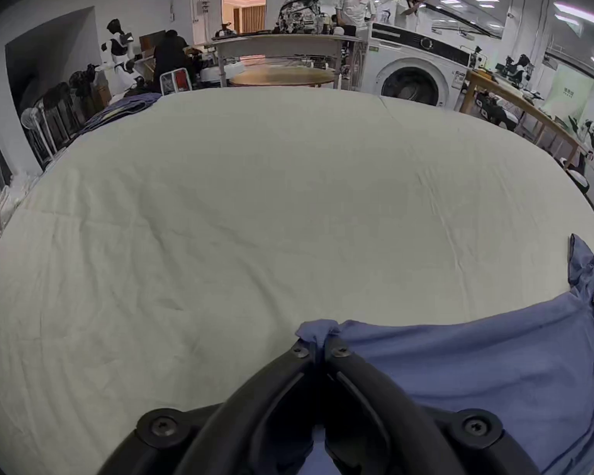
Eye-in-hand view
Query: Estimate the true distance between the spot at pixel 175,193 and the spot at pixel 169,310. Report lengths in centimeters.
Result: 15.9 cm
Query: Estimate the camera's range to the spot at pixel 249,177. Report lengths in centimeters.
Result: 28.2 cm
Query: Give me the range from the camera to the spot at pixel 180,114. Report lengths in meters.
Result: 0.447 m
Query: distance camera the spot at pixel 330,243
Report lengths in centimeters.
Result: 21.9 cm
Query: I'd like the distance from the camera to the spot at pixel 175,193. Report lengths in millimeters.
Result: 260 mm
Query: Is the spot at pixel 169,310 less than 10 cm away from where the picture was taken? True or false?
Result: False
